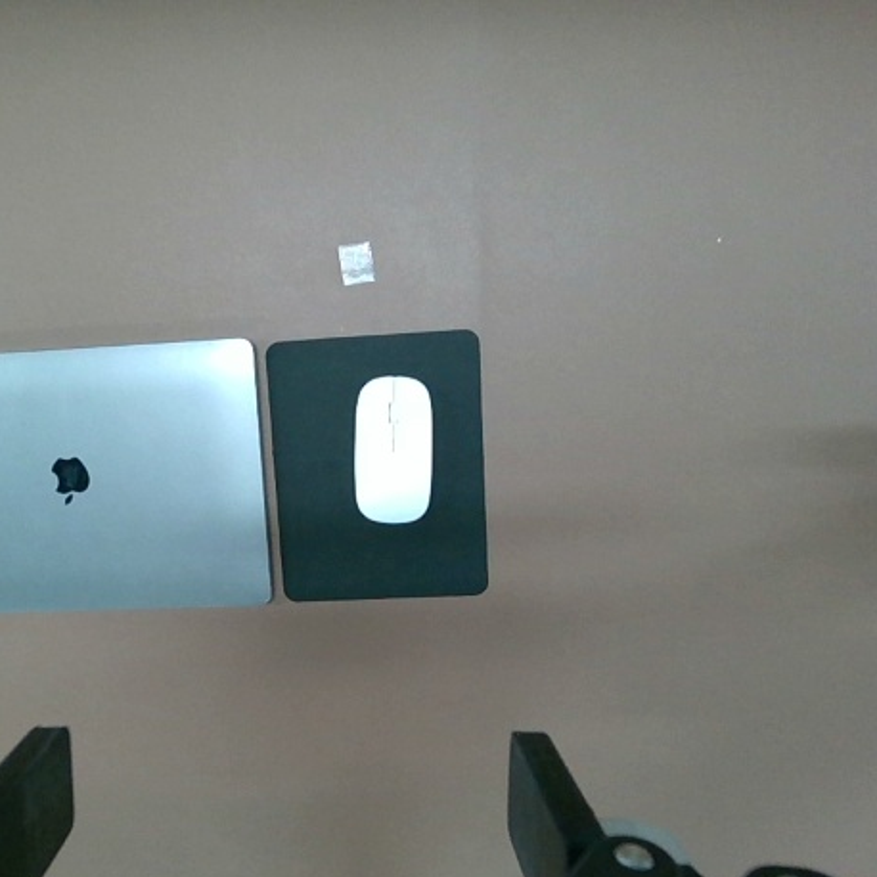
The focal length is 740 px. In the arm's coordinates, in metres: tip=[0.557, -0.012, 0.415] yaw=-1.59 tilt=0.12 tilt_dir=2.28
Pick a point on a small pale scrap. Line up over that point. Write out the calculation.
Small pale scrap: pixel (357, 263)
Where the gripper would land: (374, 457)
Offset right in the image ≈ -0.012 m
Offset up in the image ≈ 0.147 m
Image right, in the arm's axes = (cos(yaw), sin(yaw)) = (cos(-1.59), sin(-1.59)) = (-0.019, -1.000)
Image up, in the arm's axes = (-sin(yaw), cos(yaw)) = (1.000, -0.019)
Move = offset right × image right + offset up × image up = -0.012 × (-0.019, -1.000) + 0.147 × (1.000, -0.019) = (0.147, 0.009) m
New position = tip + move = (0.557, -0.012) + (0.147, 0.009) = (0.704, -0.003) m
Distance to move = √(0.147² + 0.009²) = 0.147 m
Lined up to begin with (within 0.02 m)? 0.147 ≥ 0.02, so no
